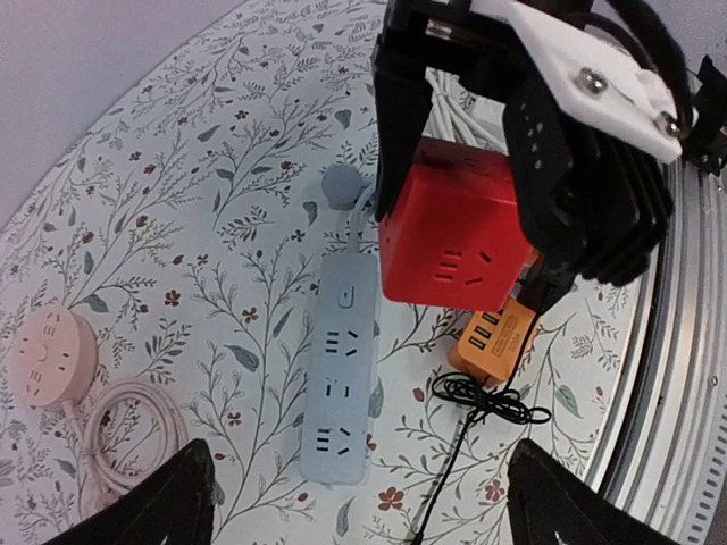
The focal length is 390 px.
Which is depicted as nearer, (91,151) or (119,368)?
(119,368)

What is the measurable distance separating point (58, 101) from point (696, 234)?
824mm

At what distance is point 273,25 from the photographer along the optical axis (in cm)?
52.7

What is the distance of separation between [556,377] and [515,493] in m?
0.23

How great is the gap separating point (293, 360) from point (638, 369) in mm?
303

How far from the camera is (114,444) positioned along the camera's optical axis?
26.3 centimetres

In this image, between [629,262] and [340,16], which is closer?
[629,262]

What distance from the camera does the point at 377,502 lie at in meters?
0.24

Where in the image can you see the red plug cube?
[454, 244]

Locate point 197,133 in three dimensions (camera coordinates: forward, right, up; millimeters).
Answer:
(416, -195, 159)

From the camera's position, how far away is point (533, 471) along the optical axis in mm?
79

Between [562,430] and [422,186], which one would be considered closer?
[422,186]

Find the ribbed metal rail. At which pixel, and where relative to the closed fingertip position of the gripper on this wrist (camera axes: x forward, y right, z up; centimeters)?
(682, 375), offset (17.4, 30.2, -4.9)

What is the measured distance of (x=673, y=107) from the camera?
68mm

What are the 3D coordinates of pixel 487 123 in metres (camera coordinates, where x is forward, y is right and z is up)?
(0.372, 0.134, 0.151)

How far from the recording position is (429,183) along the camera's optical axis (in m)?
0.14

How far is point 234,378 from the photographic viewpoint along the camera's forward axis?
29.0cm

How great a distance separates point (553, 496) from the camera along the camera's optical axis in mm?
68

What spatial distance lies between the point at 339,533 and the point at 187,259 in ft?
0.88

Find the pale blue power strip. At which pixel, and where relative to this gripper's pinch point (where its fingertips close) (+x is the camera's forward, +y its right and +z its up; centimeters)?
(337, 380), offset (16.8, -1.6, -2.6)
